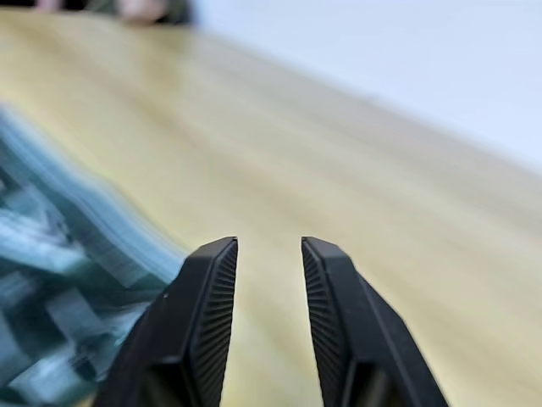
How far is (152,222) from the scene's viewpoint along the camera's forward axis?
7.39 inches

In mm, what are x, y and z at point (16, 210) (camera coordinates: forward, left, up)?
(171, 170, 6)

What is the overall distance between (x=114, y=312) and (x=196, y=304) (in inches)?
4.14

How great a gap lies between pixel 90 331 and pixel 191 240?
0.250 ft

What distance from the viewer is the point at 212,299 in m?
0.065

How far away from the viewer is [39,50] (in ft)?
1.351

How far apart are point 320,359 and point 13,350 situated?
5.54 inches

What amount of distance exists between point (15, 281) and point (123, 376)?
14.1 cm

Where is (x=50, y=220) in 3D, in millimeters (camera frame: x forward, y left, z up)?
(171, 146, -1)

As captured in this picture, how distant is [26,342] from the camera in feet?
0.388

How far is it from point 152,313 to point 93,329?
9.8 cm

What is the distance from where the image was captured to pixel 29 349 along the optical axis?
4.60 inches

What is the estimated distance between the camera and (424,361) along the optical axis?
0.055m

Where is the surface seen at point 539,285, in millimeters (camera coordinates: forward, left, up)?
(224, -239, -58)

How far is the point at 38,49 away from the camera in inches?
16.30

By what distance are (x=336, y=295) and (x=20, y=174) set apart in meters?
0.252

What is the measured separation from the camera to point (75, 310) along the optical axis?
134 millimetres

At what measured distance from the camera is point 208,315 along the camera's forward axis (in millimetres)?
62
